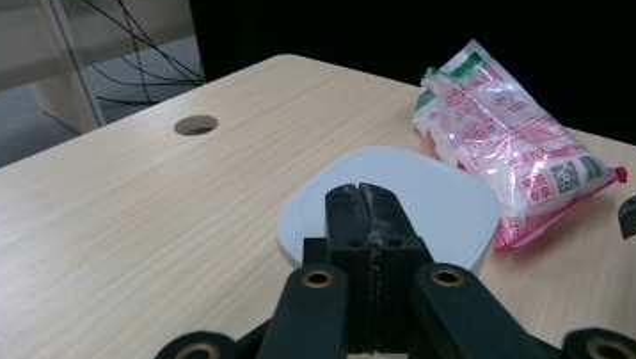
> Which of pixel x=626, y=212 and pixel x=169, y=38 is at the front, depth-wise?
pixel x=626, y=212
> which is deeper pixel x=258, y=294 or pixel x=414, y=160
pixel x=258, y=294
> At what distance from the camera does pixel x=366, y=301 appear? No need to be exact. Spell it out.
eighty-three millimetres
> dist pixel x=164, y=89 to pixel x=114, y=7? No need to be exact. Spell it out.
four hundred eighty-eight millimetres
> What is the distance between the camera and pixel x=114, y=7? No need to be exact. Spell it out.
one thousand four hundred forty-four millimetres
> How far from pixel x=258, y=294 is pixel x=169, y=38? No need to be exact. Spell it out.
one thousand six hundred eighteen millimetres
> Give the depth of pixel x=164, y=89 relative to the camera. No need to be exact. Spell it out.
one thousand eight hundred ninety millimetres
